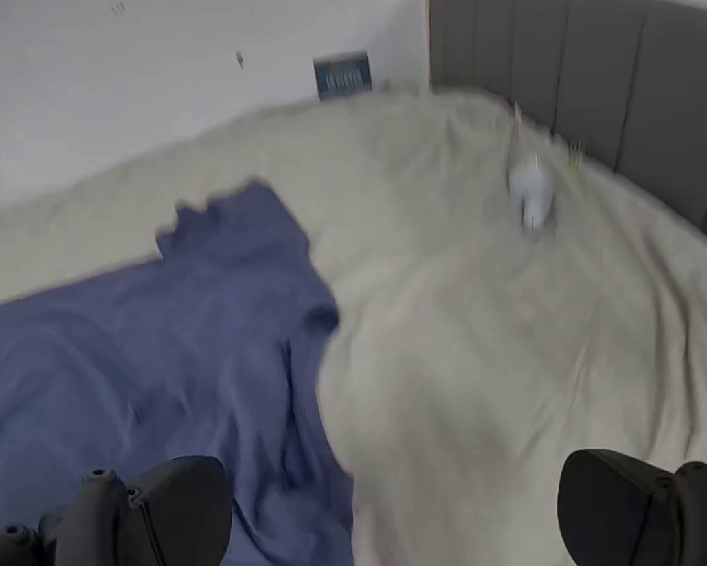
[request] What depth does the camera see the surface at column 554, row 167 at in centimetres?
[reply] 48.0 centimetres
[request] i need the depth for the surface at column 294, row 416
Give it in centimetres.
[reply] 29.7 centimetres
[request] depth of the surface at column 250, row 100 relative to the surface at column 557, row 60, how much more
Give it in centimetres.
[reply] 58.2 centimetres
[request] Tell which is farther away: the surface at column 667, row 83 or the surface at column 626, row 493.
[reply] the surface at column 667, row 83
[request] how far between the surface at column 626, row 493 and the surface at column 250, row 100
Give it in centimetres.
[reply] 123.1 centimetres
